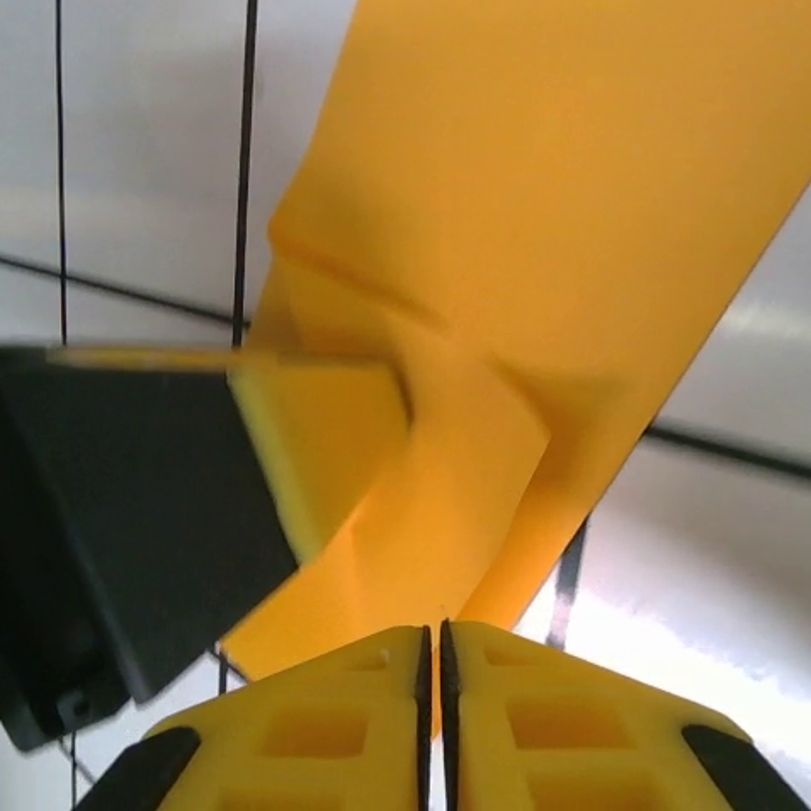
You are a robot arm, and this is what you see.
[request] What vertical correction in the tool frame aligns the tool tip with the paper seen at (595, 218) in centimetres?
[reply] up by 5
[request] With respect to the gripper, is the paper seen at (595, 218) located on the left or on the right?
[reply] right
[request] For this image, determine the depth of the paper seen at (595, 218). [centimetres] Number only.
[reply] 11
